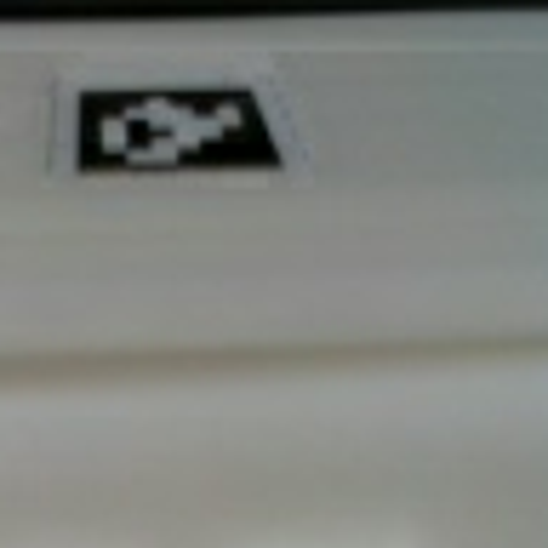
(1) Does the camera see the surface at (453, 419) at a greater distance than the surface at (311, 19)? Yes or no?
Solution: no
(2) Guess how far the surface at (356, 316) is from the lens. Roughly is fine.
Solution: 7 cm
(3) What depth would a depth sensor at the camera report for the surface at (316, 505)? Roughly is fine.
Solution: 7 cm
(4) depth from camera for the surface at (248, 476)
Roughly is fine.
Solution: 7 cm
